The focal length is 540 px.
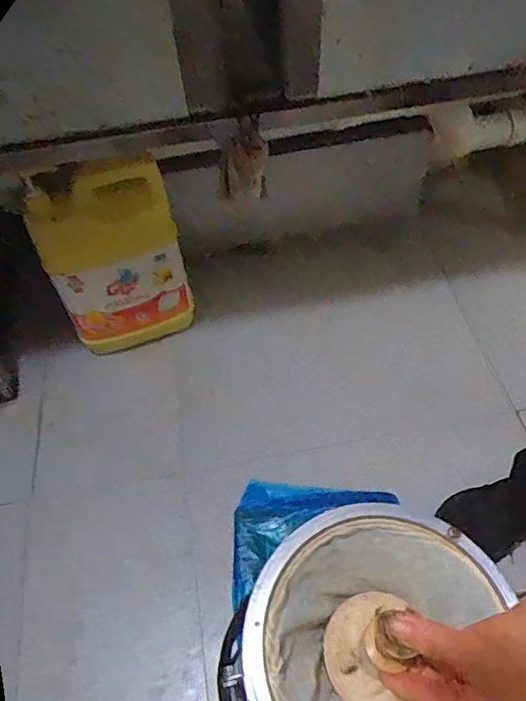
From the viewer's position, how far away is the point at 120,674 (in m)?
0.742

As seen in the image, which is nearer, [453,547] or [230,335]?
[453,547]

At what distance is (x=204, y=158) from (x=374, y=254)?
0.494 meters

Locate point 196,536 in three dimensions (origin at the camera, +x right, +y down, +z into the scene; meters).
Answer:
(-0.110, 0.307, 0.886)

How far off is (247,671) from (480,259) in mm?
1177

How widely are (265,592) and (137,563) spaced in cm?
48.1

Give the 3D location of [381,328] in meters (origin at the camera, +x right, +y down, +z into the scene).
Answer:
(0.253, -0.047, 1.139)

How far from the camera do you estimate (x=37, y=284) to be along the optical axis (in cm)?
95.8

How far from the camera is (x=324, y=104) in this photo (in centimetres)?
65.4

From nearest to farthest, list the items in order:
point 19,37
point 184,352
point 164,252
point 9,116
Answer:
1. point 19,37
2. point 9,116
3. point 164,252
4. point 184,352

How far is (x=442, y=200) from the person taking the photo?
1.238 meters

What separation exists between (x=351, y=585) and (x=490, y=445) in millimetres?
608

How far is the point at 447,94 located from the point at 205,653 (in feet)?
2.687

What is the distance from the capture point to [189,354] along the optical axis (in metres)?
1.068

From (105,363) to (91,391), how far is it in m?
0.061

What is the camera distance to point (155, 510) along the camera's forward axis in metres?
0.896

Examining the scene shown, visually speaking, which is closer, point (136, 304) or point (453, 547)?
point (453, 547)

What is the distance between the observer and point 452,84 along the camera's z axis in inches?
26.14

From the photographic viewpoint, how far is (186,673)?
74.8 centimetres

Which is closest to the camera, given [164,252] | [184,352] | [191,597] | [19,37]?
[19,37]

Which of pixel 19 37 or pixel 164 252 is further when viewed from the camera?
pixel 164 252

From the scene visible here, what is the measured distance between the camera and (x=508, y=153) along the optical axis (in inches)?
47.35

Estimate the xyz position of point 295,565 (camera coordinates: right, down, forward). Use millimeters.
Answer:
(26, 174, 435)
